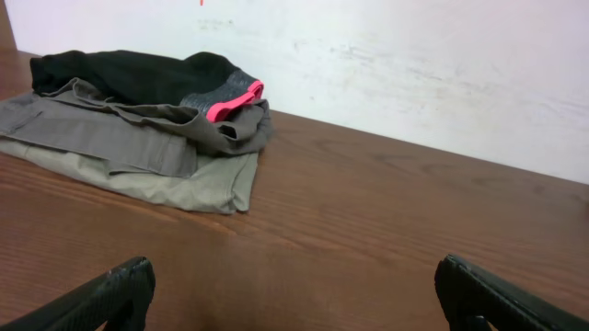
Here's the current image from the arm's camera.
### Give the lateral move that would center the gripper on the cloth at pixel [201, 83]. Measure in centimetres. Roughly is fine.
13 cm to the left.

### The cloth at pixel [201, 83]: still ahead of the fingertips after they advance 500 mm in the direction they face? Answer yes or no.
No.

